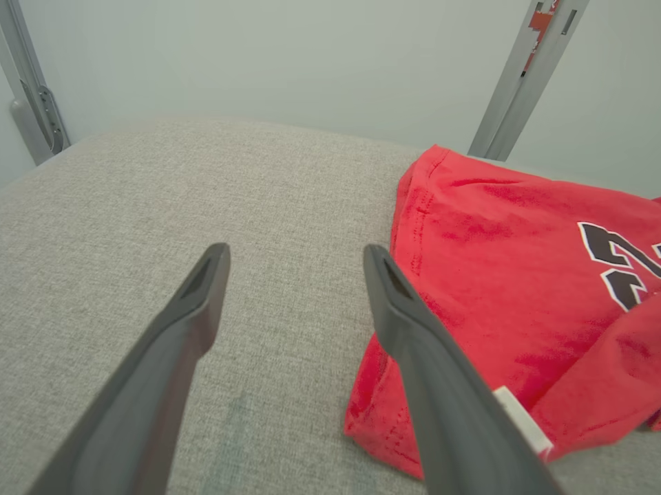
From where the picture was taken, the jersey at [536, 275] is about 23.2 cm away.
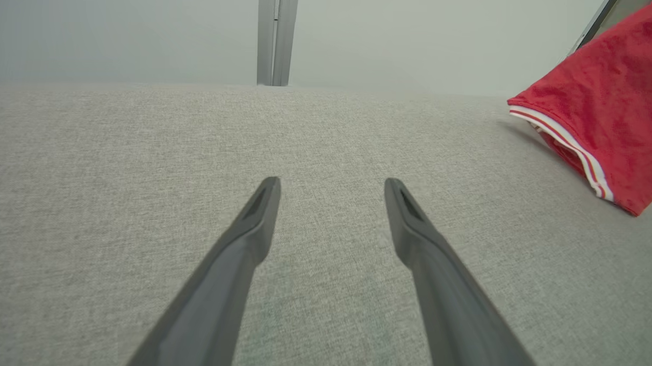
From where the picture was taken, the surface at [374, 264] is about 15.4 cm away.
